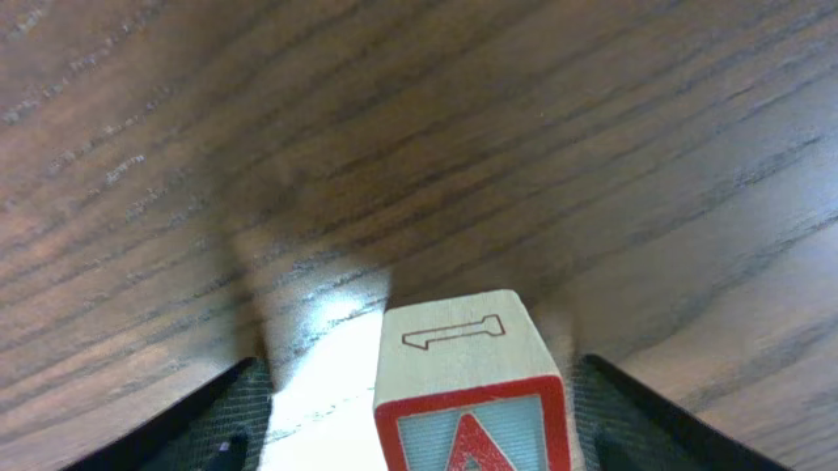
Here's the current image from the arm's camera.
<question>How far left or right should I steer the arm to line up with the block?</question>
<answer>right by 0.9 cm</answer>
